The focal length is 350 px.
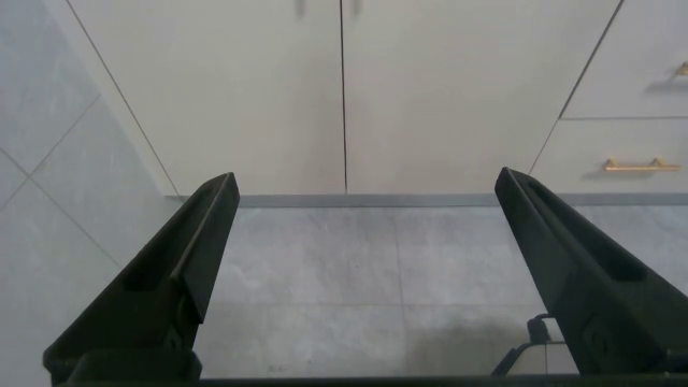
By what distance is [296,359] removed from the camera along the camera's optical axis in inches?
29.37

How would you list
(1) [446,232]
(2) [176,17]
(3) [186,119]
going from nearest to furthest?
(2) [176,17] < (3) [186,119] < (1) [446,232]

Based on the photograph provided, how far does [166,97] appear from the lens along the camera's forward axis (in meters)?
0.655

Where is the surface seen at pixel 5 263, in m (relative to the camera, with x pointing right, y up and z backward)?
(-0.462, -0.092, -0.469)

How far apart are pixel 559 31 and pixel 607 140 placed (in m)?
0.311

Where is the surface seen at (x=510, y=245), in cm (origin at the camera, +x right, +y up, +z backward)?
(43.1, -12.8, -90.6)

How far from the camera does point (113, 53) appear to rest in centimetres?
58.6

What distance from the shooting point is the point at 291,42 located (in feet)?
1.879

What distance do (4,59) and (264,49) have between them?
35.2 cm

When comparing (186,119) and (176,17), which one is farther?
(186,119)

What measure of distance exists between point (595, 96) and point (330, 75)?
49.6 cm

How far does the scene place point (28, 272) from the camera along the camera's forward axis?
19.75 inches

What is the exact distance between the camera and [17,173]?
485 millimetres

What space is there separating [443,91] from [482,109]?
0.297 ft

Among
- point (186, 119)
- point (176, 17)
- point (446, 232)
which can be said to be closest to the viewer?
point (176, 17)

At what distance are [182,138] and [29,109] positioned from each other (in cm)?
25.8

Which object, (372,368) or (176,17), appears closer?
(176,17)

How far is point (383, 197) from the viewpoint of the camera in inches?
38.33

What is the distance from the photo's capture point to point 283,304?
0.823 metres

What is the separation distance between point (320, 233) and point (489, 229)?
18.00 inches

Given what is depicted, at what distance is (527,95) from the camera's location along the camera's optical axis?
2.132ft

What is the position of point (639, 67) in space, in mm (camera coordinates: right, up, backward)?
(517, 227, -607)
